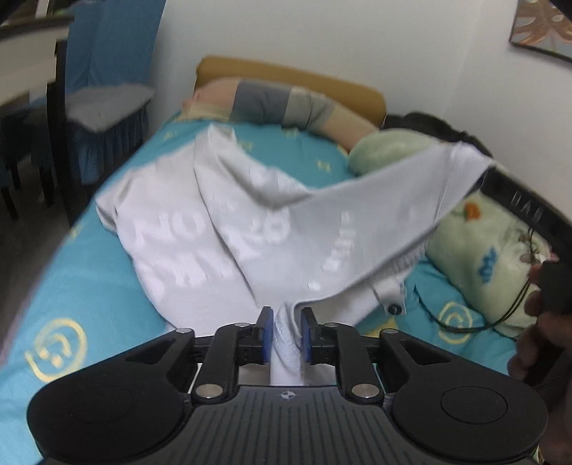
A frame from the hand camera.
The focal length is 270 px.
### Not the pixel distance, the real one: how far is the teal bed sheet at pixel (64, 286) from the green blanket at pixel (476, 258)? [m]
distance from the teal bed sheet at pixel (64, 286) to the green blanket at pixel (476, 258) is roughly 0.607 m

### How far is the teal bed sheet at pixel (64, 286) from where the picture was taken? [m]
The teal bed sheet at pixel (64, 286) is at a depth of 0.229 m.

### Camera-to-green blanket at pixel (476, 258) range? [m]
The distance from the camera to the green blanket at pixel (476, 258) is 0.379 m.

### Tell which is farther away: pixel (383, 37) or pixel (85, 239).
Comparing how far pixel (383, 37) and pixel (85, 239) are from the camera, the farther is pixel (383, 37).

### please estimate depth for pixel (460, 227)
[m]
From where the picture was taken, pixel (460, 227) is about 0.409 m away.

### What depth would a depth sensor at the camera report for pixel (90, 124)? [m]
The camera is separated from pixel (90, 124) by 0.566 m.

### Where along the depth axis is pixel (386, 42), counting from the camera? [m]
The camera is separated from pixel (386, 42) by 0.891 m.

